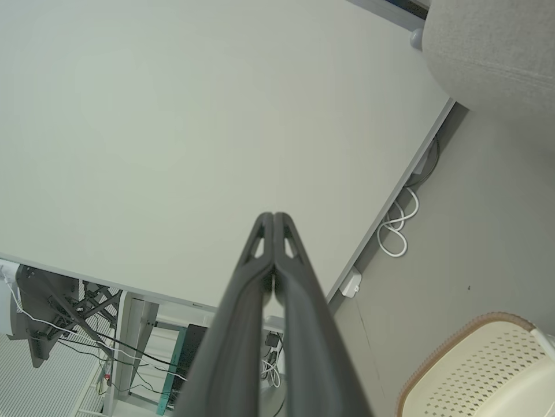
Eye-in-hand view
[INFO] real distance the seat seen at 544,69 to the basket seen at 463,371: 44 cm
[INFO] the seat seen at 544,69 z distance from camera: 20 cm
[INFO] distance between the surface at 454,165 and the surface at 383,335: 49 cm
